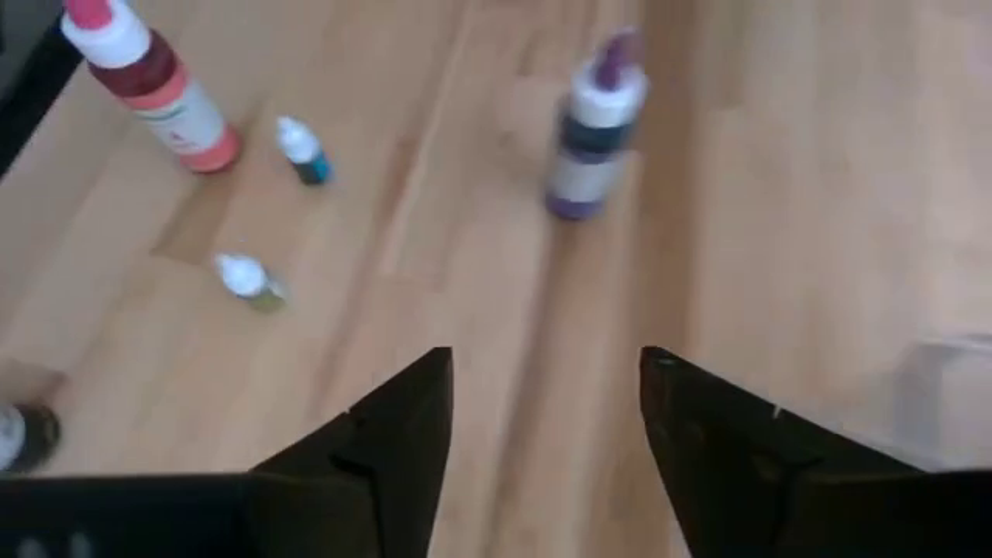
- After mirroring the image top-to-bottom, which would appear higher, the pink round plastic bottle at pixel (135, 64) or the tiny white-capped bottle at pixel (304, 154)?
- the tiny white-capped bottle
- In pixel coordinates, is x of the pink round plastic bottle at pixel (135, 64) minus x of the tiny white-capped bottle at pixel (304, 154) negative or positive?
- negative
- Suppose another picture is butted against this photo's right edge. Is the tiny white-capped bottle at pixel (304, 154) nearer that shared border than the opposite edge?
- no
